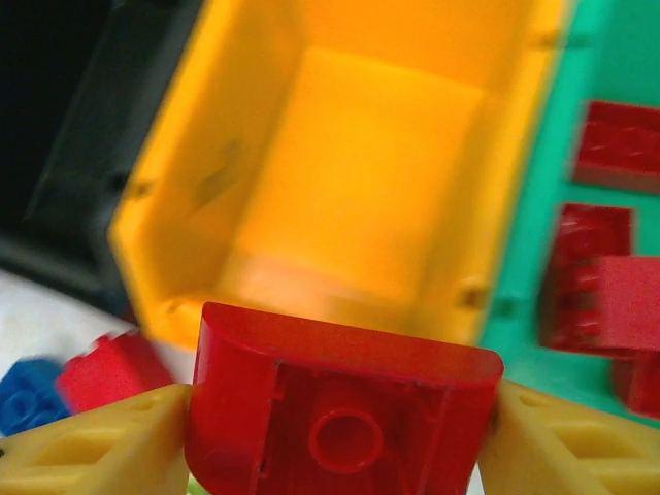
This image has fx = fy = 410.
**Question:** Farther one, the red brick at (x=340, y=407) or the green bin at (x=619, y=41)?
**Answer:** The green bin.

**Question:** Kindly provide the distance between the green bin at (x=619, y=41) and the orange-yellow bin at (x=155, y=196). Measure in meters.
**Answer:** 0.178m.

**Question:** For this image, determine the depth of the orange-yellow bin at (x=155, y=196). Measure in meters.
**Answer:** 0.137m.

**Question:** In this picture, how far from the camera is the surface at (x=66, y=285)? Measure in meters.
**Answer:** 0.184m.

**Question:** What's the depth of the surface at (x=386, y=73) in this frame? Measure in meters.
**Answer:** 0.215m.

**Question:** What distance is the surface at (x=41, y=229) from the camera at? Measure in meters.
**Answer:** 0.225m.

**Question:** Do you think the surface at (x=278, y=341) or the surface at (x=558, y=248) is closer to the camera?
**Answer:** The surface at (x=278, y=341).

